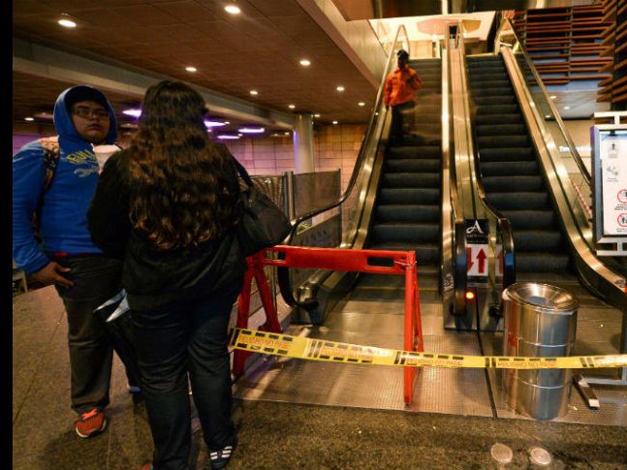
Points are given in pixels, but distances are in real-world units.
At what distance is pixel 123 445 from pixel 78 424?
1.01 feet

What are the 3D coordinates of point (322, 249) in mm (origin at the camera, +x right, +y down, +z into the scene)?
(62, 101, 2945)

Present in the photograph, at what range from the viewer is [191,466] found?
2.15 metres

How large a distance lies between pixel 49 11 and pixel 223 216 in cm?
527

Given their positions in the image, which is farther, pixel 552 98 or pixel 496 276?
pixel 552 98

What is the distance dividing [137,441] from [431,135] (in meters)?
7.21

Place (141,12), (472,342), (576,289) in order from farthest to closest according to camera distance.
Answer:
(141,12) → (576,289) → (472,342)

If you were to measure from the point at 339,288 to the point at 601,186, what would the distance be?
2.68m

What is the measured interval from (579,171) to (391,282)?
3183 millimetres

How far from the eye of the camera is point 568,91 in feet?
35.3

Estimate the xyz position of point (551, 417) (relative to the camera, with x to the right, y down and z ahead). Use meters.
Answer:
(1.37, 1.05, 2.39)

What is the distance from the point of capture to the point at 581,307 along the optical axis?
3.96 m

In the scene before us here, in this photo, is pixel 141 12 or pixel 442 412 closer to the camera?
pixel 442 412

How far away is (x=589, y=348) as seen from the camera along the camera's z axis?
321 centimetres

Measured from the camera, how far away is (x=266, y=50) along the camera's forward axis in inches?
291

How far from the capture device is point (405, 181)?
22.3ft

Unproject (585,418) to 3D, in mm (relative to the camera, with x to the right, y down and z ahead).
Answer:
(1561, 1050, 2372)

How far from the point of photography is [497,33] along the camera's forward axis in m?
13.4

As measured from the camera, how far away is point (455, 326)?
371 centimetres

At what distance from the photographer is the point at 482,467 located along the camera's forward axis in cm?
203

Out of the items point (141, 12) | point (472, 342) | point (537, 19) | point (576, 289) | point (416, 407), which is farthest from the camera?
point (537, 19)

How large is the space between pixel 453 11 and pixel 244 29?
3459mm
